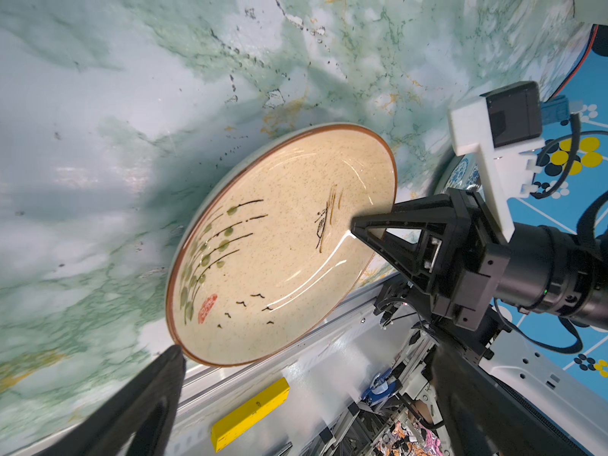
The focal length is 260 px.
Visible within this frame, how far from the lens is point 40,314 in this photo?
12.0cm

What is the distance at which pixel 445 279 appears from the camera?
196 mm

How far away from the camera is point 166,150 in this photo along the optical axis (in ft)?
0.379

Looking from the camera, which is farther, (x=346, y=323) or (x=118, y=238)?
(x=346, y=323)

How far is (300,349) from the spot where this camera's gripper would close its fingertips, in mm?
255

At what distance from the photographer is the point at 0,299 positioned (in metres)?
0.107

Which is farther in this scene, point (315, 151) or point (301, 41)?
point (315, 151)

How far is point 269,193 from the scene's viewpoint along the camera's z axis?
0.162 m

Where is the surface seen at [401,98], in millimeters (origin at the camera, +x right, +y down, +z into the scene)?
(79, -98, 201)

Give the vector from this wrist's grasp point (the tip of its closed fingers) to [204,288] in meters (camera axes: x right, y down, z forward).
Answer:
(-0.063, -0.010, 0.066)

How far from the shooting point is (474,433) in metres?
0.082

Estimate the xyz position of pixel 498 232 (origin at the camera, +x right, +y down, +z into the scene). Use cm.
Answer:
(12.8, 0.3, 16.9)

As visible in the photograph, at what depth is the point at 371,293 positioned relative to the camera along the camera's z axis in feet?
1.332

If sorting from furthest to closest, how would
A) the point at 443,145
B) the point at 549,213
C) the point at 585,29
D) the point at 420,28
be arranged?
1. the point at 549,213
2. the point at 585,29
3. the point at 443,145
4. the point at 420,28

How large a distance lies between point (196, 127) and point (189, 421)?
0.260 meters

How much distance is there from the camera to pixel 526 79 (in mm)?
355

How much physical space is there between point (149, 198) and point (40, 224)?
3.9 centimetres

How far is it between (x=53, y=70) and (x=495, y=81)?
395 millimetres

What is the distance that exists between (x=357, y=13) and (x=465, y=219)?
0.143m

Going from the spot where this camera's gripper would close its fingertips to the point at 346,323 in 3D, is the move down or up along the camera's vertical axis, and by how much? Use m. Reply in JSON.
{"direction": "down", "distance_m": 0.089}

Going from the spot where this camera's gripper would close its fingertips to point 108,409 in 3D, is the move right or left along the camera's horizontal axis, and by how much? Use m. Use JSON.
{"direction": "left", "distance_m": 0.050}

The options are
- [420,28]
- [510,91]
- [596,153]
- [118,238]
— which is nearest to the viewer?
[118,238]

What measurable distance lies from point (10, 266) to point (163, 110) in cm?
8.5

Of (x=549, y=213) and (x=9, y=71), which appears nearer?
(x=9, y=71)

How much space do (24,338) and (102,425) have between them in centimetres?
10.1

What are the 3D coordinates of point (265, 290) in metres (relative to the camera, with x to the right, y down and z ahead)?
(-0.031, 0.047, 0.210)

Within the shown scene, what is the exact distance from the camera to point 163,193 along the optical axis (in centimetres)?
12.5
